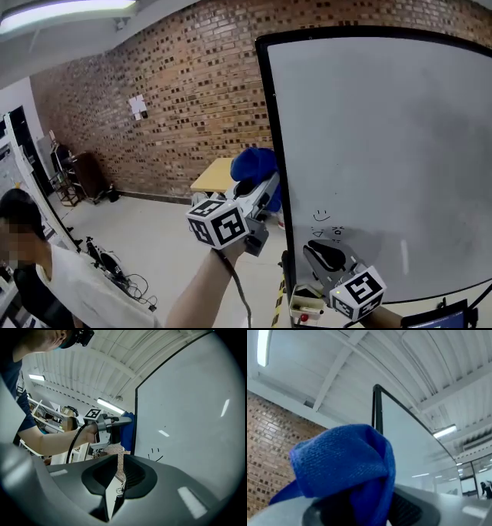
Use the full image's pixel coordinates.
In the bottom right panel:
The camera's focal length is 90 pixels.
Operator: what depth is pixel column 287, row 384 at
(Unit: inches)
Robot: about 52.5 in
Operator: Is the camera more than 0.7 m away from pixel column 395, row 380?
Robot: yes
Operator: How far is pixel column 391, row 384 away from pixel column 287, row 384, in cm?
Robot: about 180.3 cm
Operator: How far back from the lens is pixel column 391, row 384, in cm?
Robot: about 140.3 cm
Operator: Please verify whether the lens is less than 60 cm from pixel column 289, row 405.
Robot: no
